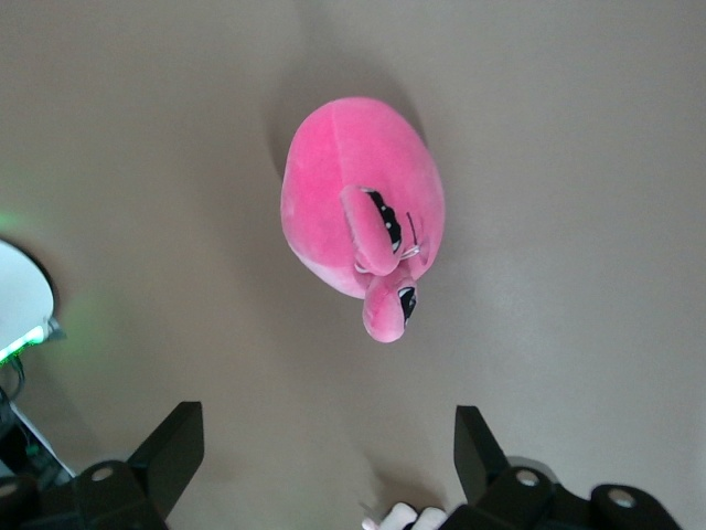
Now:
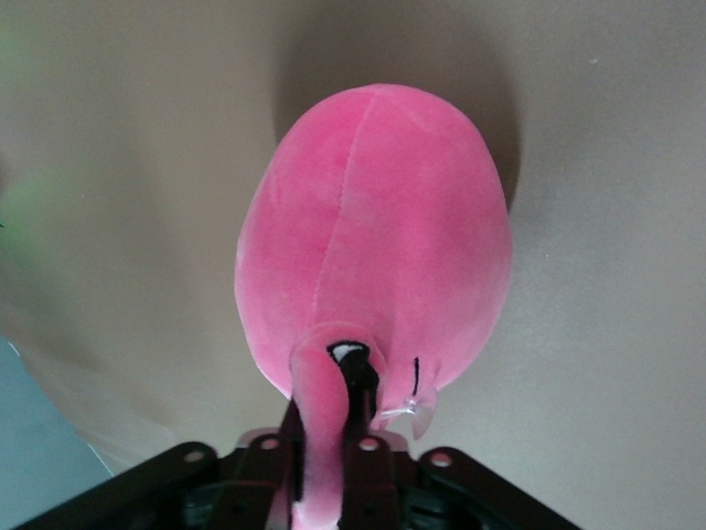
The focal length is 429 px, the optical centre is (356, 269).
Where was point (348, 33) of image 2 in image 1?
[306, 88]
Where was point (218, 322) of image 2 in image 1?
[267, 333]
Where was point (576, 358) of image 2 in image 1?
[507, 229]
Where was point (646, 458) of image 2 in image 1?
[584, 284]
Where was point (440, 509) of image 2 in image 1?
on the gripper
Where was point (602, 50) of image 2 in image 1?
[431, 50]
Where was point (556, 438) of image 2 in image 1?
[528, 301]
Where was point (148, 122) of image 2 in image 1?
[192, 190]
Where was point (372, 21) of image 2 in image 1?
[317, 77]
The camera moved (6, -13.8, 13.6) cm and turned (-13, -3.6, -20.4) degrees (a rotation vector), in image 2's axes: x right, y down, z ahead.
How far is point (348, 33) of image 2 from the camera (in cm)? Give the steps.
Same point in image 1: (306, 88)
Lens distortion: small
With the camera's turn undone = (306, 88) rotated by (13, 3.6, 20.4) degrees = (422, -41)
Shift in x = 422 − 348 = 74 px
Pixels from centre = 422 − 356 = 66 px
Depth = (focal length × move right − pixels from centre × move ahead) ÷ shift = (429 × 6 − 66 × 13.6) ÷ 74 = (2574 − 897.6) ÷ 74 = 1676.4 ÷ 74 = 22.7 cm
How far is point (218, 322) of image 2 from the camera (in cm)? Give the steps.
Same point in image 1: (267, 333)
Lens distortion: small
With the camera's turn undone = (267, 333) rotated by (13, 3.6, 20.4) degrees = (295, 207)
Shift in y = 207 − 322 = -115 px
Pixels from centre = 207 − 269 = -62 px
Depth = (focal length × move down − pixels from centre × move ahead) ÷ shift = (429 × (-13.8) − (-62) × 13.6) ÷ (-115) = (-5920.2 − (-843.2)) ÷ (-115) = -5077 ÷ (-115) = 44.1 cm
